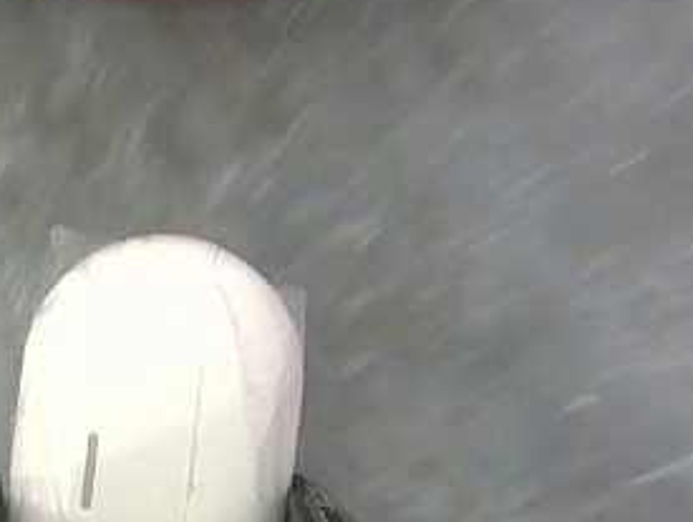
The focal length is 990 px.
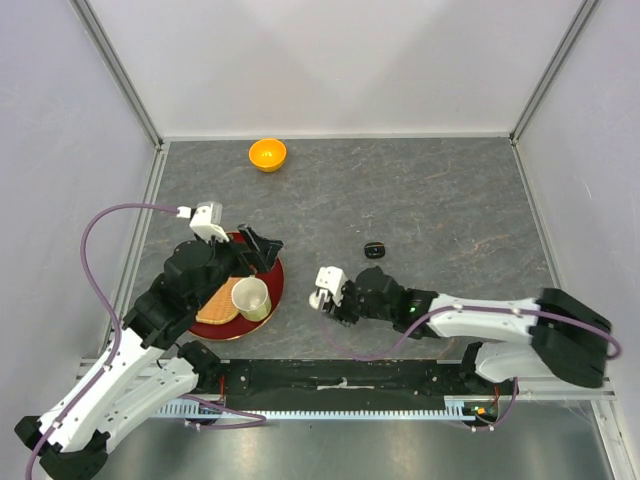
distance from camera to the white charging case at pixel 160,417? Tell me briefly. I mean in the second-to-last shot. Depth: 12.4cm.
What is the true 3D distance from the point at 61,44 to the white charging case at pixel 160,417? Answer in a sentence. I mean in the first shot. It comes to 14.1cm.
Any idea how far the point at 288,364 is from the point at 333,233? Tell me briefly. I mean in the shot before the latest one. Straight line: 10.8cm.
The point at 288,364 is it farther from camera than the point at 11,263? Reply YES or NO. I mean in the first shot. NO.
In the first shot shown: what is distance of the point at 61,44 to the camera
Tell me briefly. 23.6cm, roughly.
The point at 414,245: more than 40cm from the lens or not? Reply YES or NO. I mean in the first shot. NO.
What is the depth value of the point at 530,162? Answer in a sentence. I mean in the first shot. I'd say 26.1cm.
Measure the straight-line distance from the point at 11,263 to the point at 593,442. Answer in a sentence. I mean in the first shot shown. The distance is about 14.4cm.
